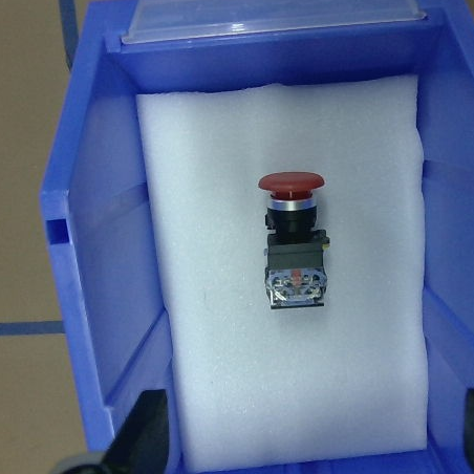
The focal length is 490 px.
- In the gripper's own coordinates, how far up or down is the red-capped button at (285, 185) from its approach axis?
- 6.6 cm up.
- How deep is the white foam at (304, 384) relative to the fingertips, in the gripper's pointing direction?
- Roughly 16.5 cm.
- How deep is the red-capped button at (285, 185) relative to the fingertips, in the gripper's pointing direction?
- Roughly 11.9 cm.
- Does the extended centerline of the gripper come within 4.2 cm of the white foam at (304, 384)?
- No.
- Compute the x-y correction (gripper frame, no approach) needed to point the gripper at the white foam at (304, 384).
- 0.1 cm right and 7.1 cm down.
